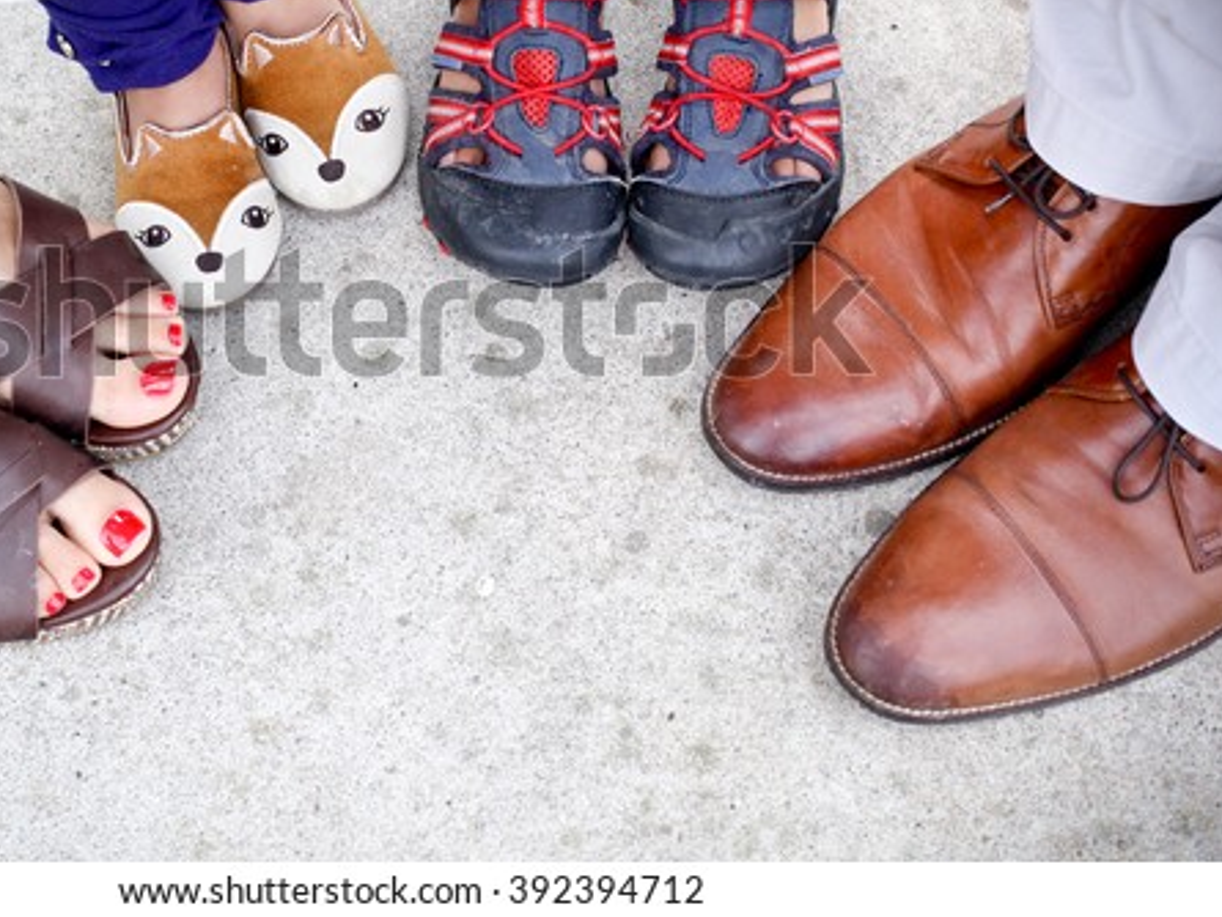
- Determine the physical width of the brown leather dress shoe at (x=929, y=311). Use cm. Leave out the unit.
= 9.7
- What's the z-distance of the blue and red sandal at (x=523, y=97) from the camera? Use cm. Leave out the unit.
= 77.7
- Find the depth of the brown leather dress shoe at (x=929, y=311). Use cm. Leave out the unit.
= 73.1
